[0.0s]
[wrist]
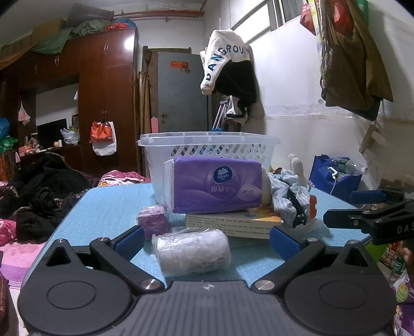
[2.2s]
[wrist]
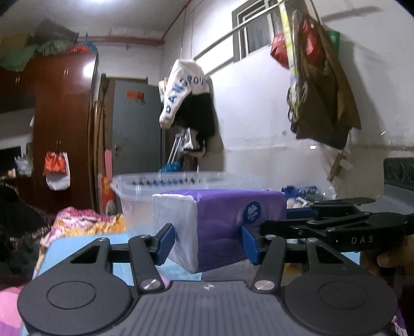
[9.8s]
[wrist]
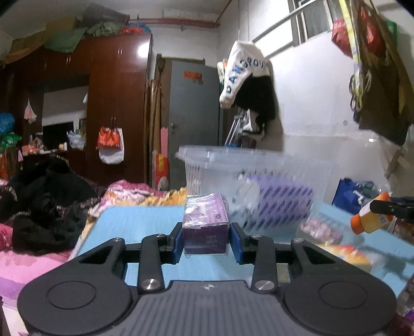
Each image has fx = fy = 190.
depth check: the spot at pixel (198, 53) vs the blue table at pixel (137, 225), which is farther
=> That's the spot at pixel (198, 53).
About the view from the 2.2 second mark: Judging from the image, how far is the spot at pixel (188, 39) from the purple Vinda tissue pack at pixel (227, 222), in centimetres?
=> Looks like 248.9 centimetres.
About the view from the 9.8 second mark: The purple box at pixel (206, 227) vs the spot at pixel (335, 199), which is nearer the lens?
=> Looks like the purple box at pixel (206, 227).
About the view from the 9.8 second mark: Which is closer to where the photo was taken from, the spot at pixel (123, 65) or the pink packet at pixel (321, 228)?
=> The closer one is the pink packet at pixel (321, 228).
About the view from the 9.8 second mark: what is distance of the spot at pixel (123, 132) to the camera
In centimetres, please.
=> Approximately 219.0 centimetres.
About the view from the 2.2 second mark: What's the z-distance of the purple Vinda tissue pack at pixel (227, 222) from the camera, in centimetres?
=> The camera is 15.4 centimetres from the purple Vinda tissue pack at pixel (227, 222).
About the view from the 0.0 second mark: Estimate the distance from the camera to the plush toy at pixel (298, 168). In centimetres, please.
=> The plush toy at pixel (298, 168) sits about 27.1 centimetres away.
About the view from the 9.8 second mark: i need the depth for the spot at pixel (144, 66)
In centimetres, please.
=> Depth: 203.7 centimetres.
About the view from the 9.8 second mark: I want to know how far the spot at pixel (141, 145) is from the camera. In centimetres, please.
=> I'd estimate 228.9 centimetres.
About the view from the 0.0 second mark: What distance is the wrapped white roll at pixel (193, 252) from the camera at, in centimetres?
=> About 16.9 centimetres.
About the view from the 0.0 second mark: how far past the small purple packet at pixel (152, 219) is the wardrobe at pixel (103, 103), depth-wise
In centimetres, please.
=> That's about 184.1 centimetres.
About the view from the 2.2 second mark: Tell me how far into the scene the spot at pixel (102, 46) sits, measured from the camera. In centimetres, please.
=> Roughly 220.5 centimetres from the viewpoint.
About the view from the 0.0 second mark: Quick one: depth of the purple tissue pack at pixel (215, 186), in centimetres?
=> Roughly 23.4 centimetres.
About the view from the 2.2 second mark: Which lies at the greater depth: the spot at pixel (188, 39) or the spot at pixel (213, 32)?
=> The spot at pixel (188, 39), I'd say.
